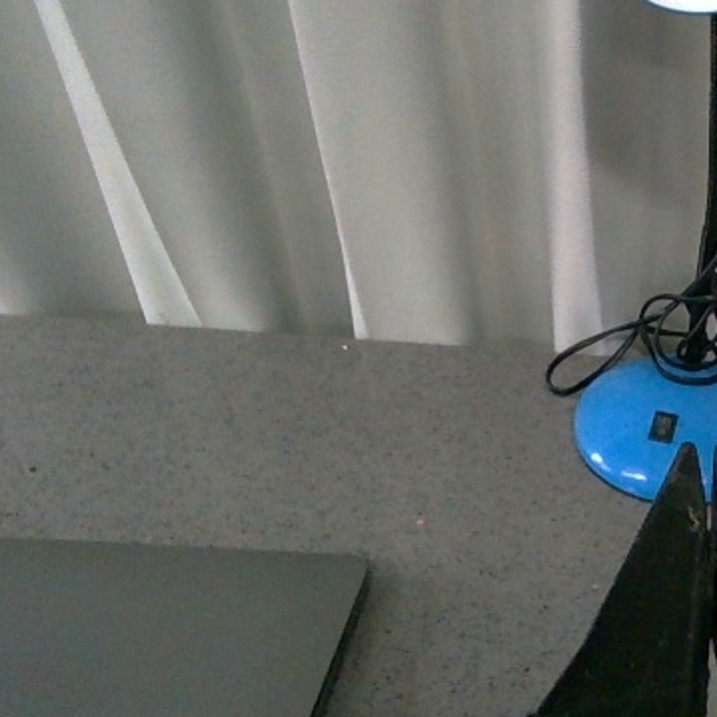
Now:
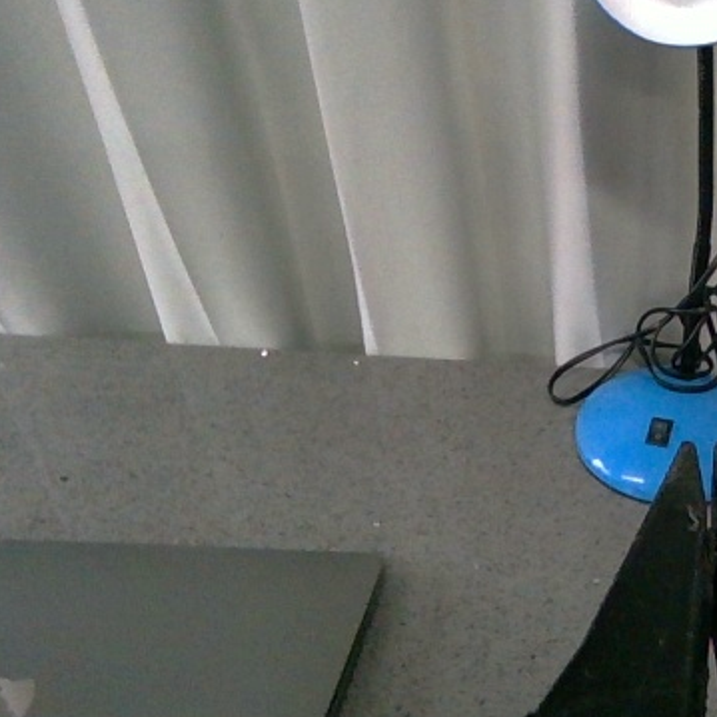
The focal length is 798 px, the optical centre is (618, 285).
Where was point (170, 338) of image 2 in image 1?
[150, 319]
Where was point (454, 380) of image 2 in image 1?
[447, 367]
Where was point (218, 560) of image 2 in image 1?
[193, 560]
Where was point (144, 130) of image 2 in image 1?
[117, 99]
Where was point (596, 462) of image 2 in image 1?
[595, 457]
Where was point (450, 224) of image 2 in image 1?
[443, 203]
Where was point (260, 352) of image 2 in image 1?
[244, 334]
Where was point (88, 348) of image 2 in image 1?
[64, 328]
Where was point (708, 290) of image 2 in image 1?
[716, 277]
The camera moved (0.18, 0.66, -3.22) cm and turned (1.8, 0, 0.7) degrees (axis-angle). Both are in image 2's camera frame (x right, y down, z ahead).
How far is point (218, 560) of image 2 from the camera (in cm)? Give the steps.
Match in image 1: (193, 560)
Lens distortion: small
With the camera's turn undone = (193, 560) rotated by (-1.8, 0, -0.7) degrees = (192, 594)
Disparity in y = 594 − 560 = 34 px
Pixels from centre = 594 − 285 = 309 px
Depth = (focal length × move down − pixels from centre × move ahead) ÷ disparity = (798 × 0.66 − 309 × (-3.22)) ÷ 34 = (526.68 − (-994.98)) ÷ 34 = 1521.66 ÷ 34 = 44.8 cm
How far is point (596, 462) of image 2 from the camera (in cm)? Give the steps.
Match in image 1: (595, 457)
Lens distortion: small
With the camera's turn undone = (595, 457) rotated by (-1.8, 0, -0.7) degrees = (597, 484)
Disparity in y = 484 − 462 = 22 px
Pixels from centre = 484 − 285 = 199 px
Depth = (focal length × move down − pixels from centre × move ahead) ÷ disparity = (798 × 0.66 − 199 × (-3.22)) ÷ 22 = (526.68 − (-640.78)) ÷ 22 = 1167.46 ÷ 22 = 53.1 cm
